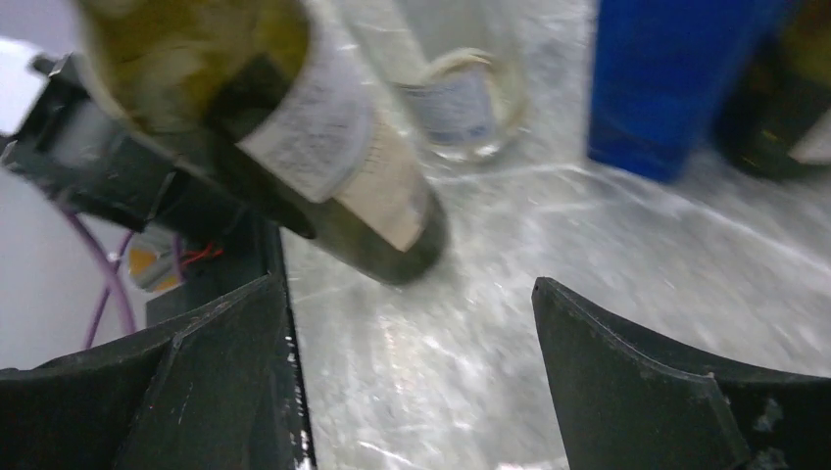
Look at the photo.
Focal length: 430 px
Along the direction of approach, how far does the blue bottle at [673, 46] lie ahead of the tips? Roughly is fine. 9cm.
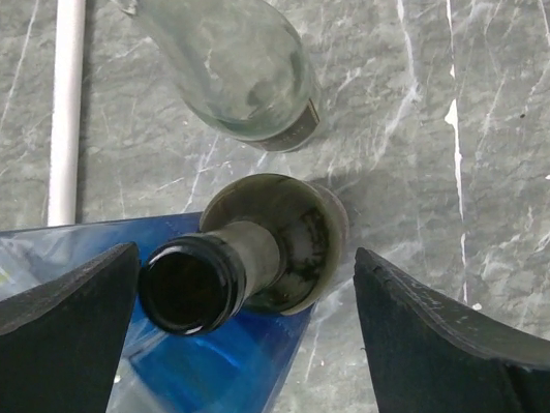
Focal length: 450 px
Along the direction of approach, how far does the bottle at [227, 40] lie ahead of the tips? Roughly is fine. 10cm.
